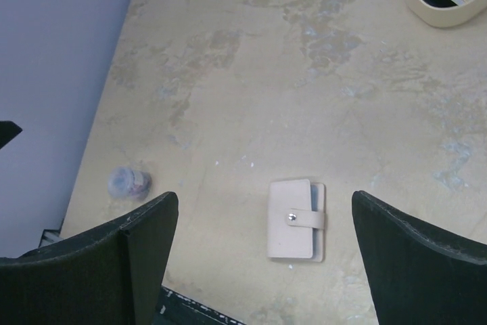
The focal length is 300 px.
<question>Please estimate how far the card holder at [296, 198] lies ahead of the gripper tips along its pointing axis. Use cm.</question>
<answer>13.9</answer>
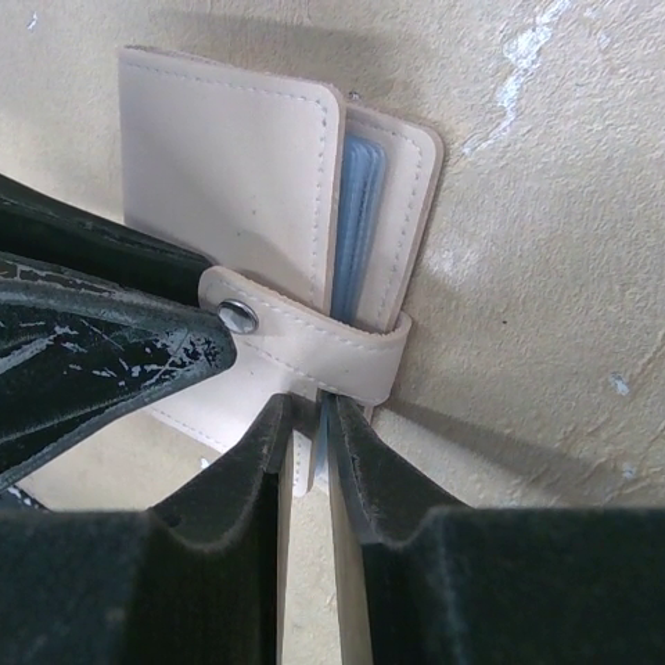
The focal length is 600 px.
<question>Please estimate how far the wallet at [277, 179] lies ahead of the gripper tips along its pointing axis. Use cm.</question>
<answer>2.3</answer>
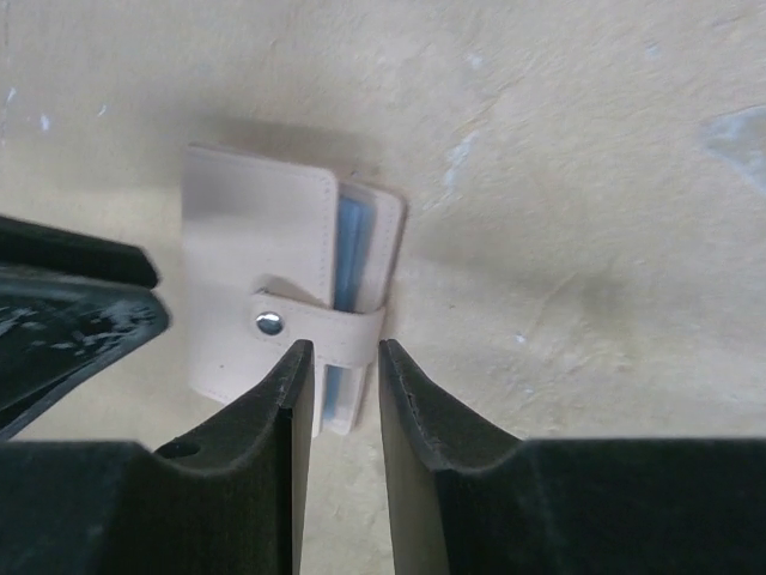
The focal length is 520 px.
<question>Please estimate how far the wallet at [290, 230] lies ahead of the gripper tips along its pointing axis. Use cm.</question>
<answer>5.0</answer>
